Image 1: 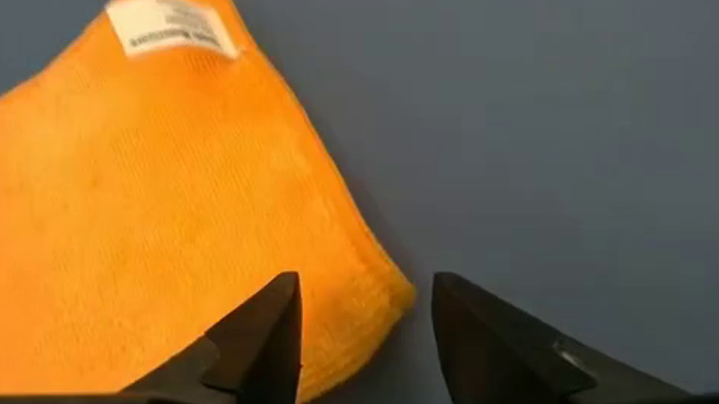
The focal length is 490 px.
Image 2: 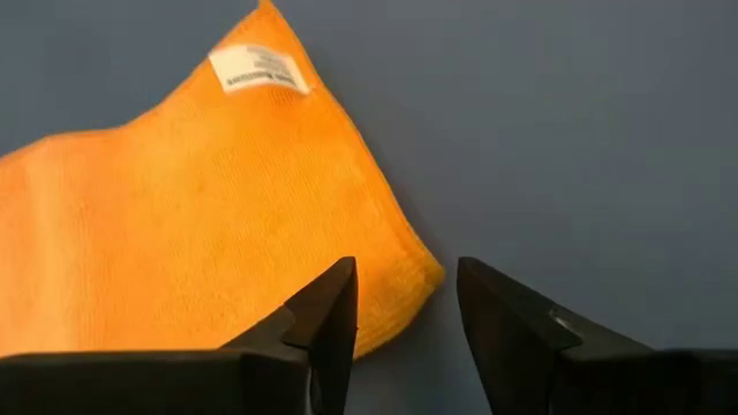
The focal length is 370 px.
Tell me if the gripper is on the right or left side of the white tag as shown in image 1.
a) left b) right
b)
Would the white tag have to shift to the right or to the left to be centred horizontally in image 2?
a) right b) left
a)
